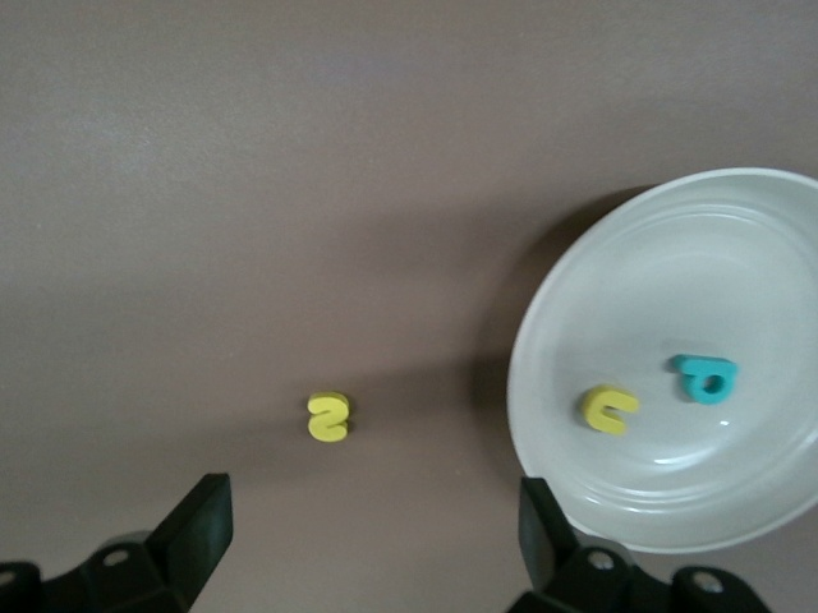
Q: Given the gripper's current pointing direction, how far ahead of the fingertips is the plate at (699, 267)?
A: 8.6 centimetres
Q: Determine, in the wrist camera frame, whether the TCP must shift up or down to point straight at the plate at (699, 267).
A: Up
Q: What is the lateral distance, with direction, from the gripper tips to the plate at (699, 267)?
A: Right by 15.3 centimetres
